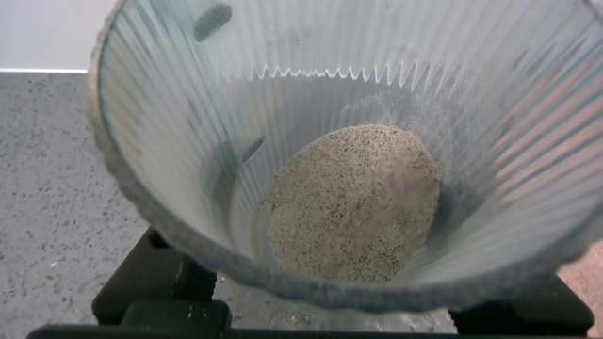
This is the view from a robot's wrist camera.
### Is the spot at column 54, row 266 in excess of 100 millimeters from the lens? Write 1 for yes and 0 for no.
1

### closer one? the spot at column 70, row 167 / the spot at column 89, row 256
Going with the spot at column 89, row 256.

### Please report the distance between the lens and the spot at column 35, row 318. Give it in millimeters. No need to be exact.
Roughly 189 millimeters from the viewpoint.

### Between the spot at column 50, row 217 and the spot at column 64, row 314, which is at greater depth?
I think the spot at column 50, row 217.

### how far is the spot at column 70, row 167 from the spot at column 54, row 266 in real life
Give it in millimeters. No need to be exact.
That's roughly 84 millimeters.

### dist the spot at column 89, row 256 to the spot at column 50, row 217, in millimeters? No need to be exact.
About 50 millimeters, straight-line.

